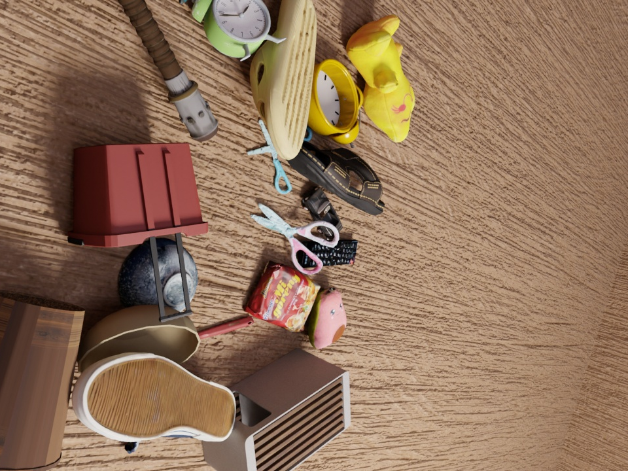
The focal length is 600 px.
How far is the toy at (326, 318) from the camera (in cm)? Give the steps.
Opposite edges: (338, 290), (316, 348)
True span parallel to the image plane ≈ 11.2 cm
Apparent span = √((338 − 316)² + (348 − 290)²) = 62 px
Distance from the camera = focal length × true span / apparent span = 600 × 11.2 / 62 = 108.4 cm
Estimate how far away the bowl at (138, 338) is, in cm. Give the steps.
Opposite edges: (80, 348), (200, 338)
True span parallel to the image plane ≈ 15.3 cm
Apparent span = √((200 − 80)² + (348 − 338)²) = 120 px
Distance from the camera = focal length × true span / apparent span = 600 × 15.3 / 120 = 76.5 cm
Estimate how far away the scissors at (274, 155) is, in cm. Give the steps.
Opposite edges: (258, 120), (289, 192)
True span parallel to the image plane ≈ 12.2 cm
Apparent span = √((289 − 258)² + (192 − 120)²) = 78 px
Distance from the camera = focal length × true span / apparent span = 600 × 12.2 / 78 = 93.8 cm
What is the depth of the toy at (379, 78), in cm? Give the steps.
Opposite edges: (372, 21), (395, 142)
True span parallel to the image plane ≈ 20.7 cm
Apparent span = √((395 − 372)² + (142 − 21)²) = 123 px
Distance from the camera = focal length × true span / apparent span = 600 × 20.7 / 123 = 101.0 cm
